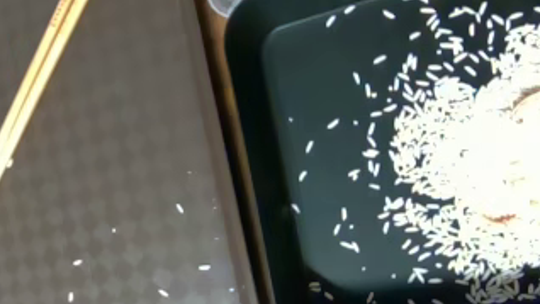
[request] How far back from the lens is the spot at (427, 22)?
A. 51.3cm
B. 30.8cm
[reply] B
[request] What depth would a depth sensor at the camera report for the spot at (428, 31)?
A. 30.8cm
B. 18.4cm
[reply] A
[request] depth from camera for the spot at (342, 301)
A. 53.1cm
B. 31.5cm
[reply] B
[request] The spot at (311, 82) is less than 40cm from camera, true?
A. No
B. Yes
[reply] B
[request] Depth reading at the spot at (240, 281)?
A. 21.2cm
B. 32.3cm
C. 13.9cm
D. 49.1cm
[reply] B
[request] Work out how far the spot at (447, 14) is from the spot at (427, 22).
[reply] 1.0cm
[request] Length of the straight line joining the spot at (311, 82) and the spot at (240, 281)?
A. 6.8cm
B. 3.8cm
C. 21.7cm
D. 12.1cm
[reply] D
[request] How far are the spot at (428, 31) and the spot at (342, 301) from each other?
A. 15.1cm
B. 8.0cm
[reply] A
